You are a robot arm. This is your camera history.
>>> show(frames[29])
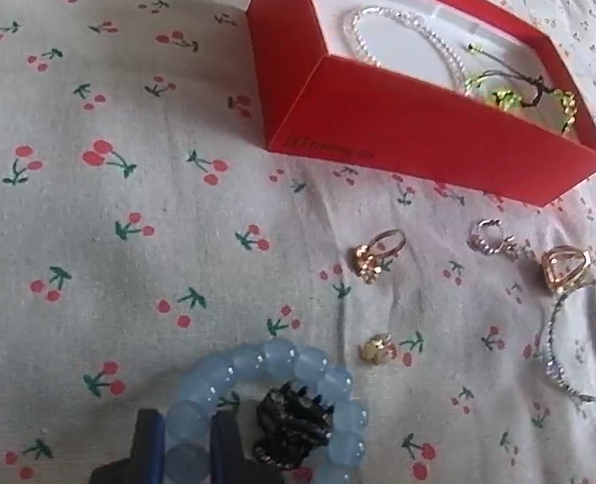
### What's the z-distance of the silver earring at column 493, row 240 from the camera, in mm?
227

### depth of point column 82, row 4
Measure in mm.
194

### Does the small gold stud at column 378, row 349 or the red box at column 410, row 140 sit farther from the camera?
red box

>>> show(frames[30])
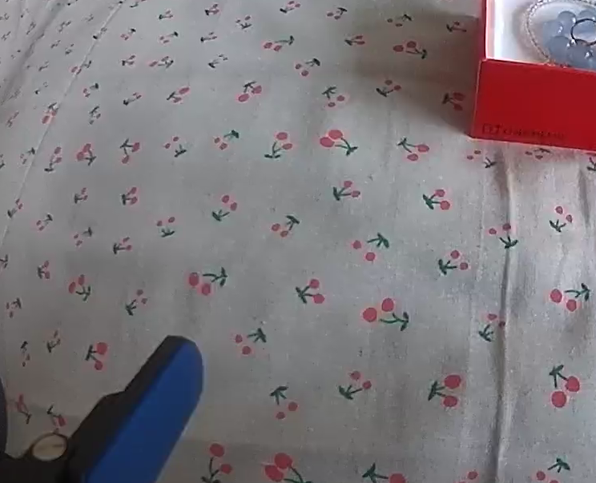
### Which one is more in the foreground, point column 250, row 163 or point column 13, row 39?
point column 250, row 163

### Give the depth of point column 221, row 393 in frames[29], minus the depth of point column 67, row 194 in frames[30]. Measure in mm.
-139

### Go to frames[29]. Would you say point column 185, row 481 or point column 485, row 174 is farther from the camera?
point column 485, row 174

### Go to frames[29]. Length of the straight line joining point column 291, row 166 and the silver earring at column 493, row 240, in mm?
108

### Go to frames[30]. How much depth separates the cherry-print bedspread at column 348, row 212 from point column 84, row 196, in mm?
48

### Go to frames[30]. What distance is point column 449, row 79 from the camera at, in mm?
244

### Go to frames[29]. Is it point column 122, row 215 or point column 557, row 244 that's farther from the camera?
point column 557, row 244

